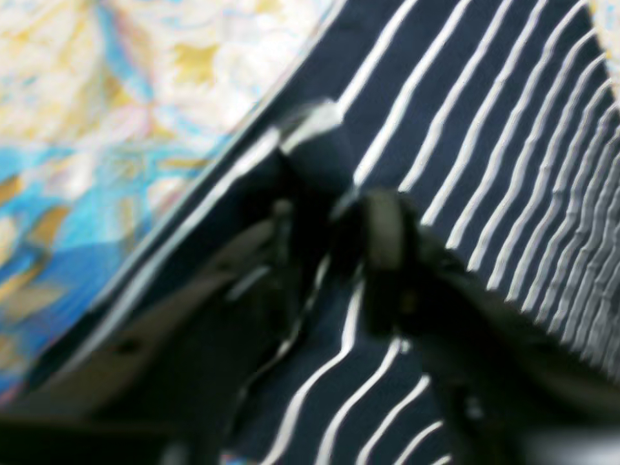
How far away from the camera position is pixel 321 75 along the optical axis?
0.155 meters

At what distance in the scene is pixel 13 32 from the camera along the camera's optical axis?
107 millimetres

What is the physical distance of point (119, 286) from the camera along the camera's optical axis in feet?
0.399

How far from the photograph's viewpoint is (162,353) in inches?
2.49

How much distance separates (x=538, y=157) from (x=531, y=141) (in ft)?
0.052

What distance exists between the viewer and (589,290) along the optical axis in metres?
0.310

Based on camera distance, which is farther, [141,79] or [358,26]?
[358,26]

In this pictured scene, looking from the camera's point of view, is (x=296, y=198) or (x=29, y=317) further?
(x=296, y=198)

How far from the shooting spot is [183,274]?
5.16 inches

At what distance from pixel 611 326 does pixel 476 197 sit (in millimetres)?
289

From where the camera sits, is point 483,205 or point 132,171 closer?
point 132,171

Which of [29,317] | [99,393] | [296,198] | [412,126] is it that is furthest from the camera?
[412,126]

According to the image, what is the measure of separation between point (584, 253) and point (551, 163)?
0.105 meters

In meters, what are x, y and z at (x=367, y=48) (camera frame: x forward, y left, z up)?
(0.168, -0.028, 0.089)

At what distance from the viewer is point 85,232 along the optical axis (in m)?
0.117

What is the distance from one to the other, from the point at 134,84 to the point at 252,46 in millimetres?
46

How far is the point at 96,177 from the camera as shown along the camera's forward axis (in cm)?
11.7

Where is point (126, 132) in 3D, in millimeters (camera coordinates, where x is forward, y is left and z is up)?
(121, 59, 32)

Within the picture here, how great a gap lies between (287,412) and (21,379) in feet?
0.298

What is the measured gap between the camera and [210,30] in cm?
13.2

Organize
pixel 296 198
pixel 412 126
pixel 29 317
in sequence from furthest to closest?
pixel 412 126 → pixel 296 198 → pixel 29 317

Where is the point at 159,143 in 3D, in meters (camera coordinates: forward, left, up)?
(0.126, 0.051, 0.030)

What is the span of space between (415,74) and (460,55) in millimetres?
43
